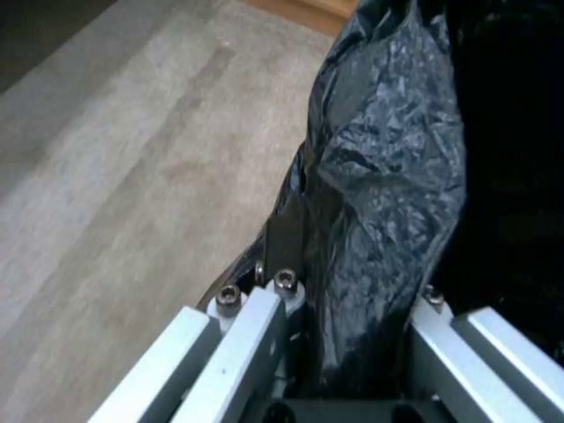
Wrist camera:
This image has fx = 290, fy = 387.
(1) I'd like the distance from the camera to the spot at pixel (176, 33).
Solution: About 73.7 cm.
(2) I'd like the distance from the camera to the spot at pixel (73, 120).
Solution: About 55.4 cm.
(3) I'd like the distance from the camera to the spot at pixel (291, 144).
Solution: About 60.2 cm.
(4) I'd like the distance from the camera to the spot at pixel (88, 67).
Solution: About 63.3 cm.
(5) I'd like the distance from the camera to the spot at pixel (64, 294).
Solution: About 40.1 cm.
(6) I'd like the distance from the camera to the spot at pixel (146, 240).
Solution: About 45.7 cm.
